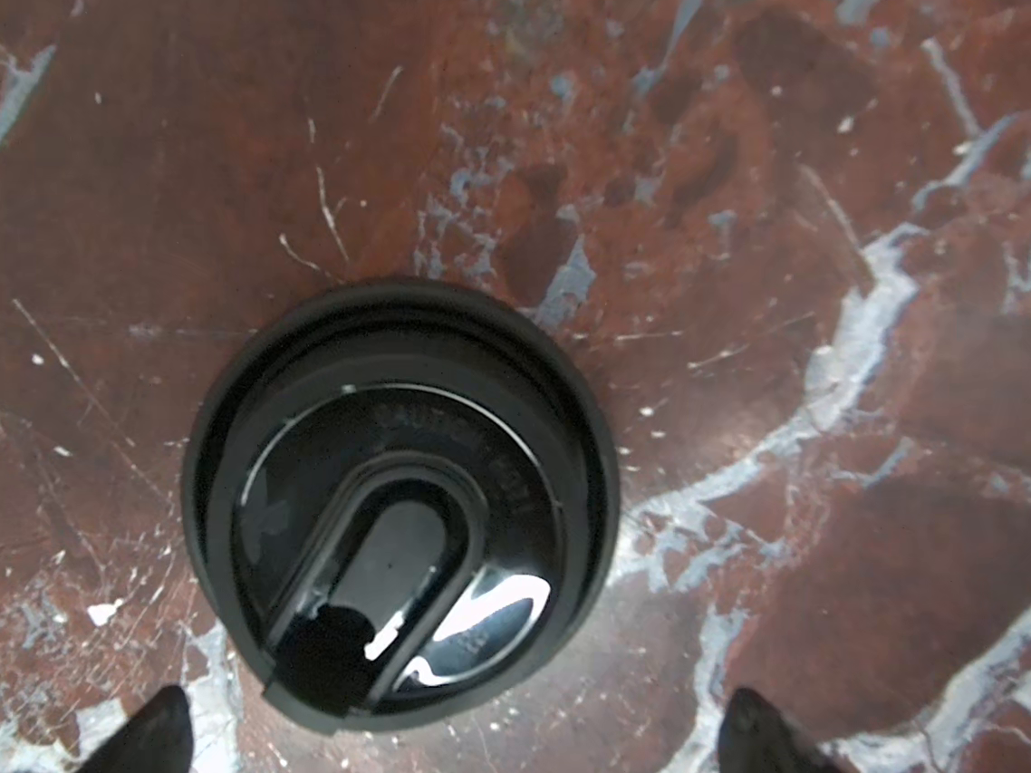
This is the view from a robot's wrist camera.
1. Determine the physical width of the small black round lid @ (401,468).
82 mm.
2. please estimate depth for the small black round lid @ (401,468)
110 mm.
